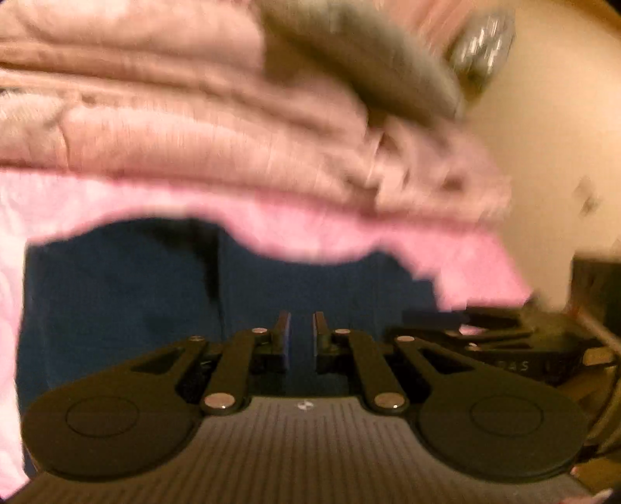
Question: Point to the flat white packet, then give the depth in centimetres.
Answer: not in view

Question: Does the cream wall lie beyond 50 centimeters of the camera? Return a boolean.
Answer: true

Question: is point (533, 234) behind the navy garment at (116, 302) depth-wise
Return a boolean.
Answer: true

